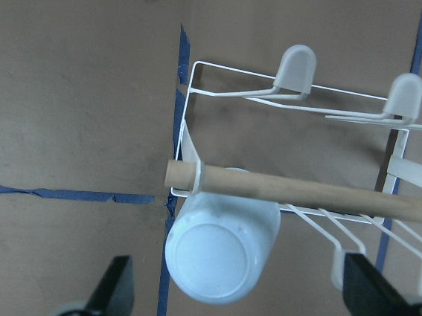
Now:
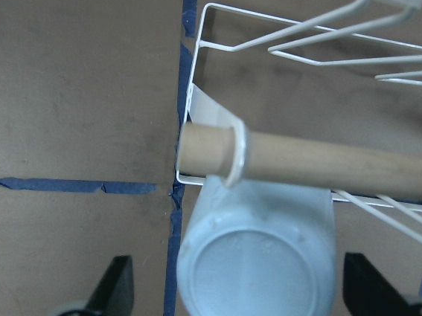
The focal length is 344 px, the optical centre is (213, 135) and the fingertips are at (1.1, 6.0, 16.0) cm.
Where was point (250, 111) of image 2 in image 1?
[229, 140]
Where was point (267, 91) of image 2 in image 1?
[242, 126]
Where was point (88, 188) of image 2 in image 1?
[102, 198]
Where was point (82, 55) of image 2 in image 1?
[101, 96]
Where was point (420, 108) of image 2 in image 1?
[364, 140]
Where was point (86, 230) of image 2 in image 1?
[99, 231]
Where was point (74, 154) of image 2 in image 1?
[92, 171]
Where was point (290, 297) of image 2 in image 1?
[234, 265]
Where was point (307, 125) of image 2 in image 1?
[274, 151]
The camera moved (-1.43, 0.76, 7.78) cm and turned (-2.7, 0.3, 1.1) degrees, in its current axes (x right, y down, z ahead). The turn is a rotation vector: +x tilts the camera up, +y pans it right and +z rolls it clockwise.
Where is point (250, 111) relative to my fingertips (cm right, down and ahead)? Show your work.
Match in image 1: (229, 140)
Lens distortion: small
Without the rotation = (229, 140) rotated by (2.7, -0.3, -1.1) degrees = (227, 123)
Disparity in x = 227 - 250 = -23 px
Pixels from centre = 227 - 213 = 14 px
Depth = (focal length × move right - pixels from centre × move ahead) / disparity = (344 × (-1.43) - 14 × 7.78) / (-23) = (-491.92 - 108.92) / (-23) = -600.84 / (-23) = 26.1 cm
Right of the camera = (x - centre x) × depth / focal length = (250 - 213) × 26.1 / 344 = 2.8 cm
Down from the camera = (y - centre y) × depth / focal length = (111 - 135) × 26.1 / 344 = -1.8 cm
From the fingertips = (right, down, depth) - fingertips = (2.8, -1.8, 26.1) - (1.1, 6.0, 16.0) = (1.7, -7.8, 10.1) cm
If I closed now, would that point be between the fingertips? no
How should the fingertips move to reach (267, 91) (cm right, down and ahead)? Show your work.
Match in image 1: (242, 126)
Lens distortion: small
Without the rotation = (242, 126) rotated by (2.7, -0.3, -1.1) degrees = (240, 109)
Disparity in x = 240 - 267 = -27 px
Pixels from centre = 240 - 213 = 27 px
Depth = (focal length × move right - pixels from centre × move ahead) / disparity = (344 × (-1.43) - 27 × 7.78) / (-27) = (-491.92 - 210.06) / (-27) = -701.98 / (-27) = 26.0 cm
Right of the camera = (x - centre x) × depth / focal length = (267 - 213) × 26.0 / 344 = 4.1 cm
Down from the camera = (y - centre y) × depth / focal length = (91 - 135) × 26.0 / 344 = -3.3 cm
From the fingertips = (right, down, depth) - fingertips = (4.1, -3.3, 26.0) - (1.1, 6.0, 16.0) = (3.0, -9.3, 10.0) cm
If I closed now, would that point be between the fingertips? no
